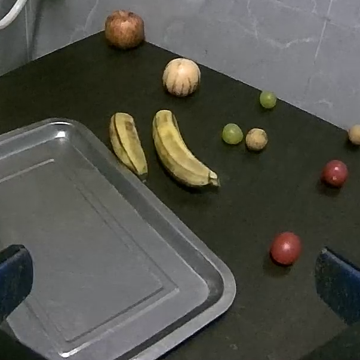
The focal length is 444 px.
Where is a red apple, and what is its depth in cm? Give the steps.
Pixel: (125, 29)
Opposite edges: (104, 30), (144, 30)
Apparent span = 144 - 104 = 40 px
Actual span: about 6.3 cm
Distance from the camera = focal length * actual span / apparent span = 444 * 6.3 / 40 = 69.9 cm
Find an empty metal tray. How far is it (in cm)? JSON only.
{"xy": [25, 182], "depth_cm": 45.4}
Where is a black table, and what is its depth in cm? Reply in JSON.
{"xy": [288, 313], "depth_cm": 36.5}
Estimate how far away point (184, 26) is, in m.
0.686
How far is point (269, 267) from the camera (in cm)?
40.4
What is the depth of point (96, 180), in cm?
46.7
